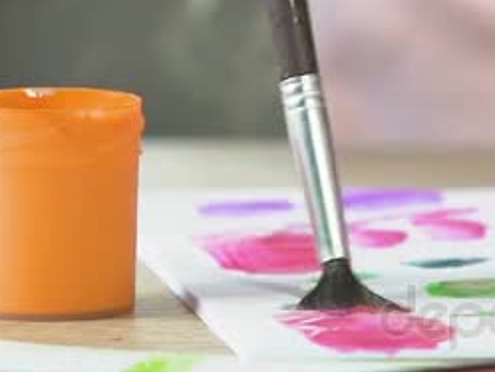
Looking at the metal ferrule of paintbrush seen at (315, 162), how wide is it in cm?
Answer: 0.7 cm
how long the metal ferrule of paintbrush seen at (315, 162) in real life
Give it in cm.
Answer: 3.5 cm
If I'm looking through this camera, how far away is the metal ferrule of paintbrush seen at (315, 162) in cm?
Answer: 57.7 cm
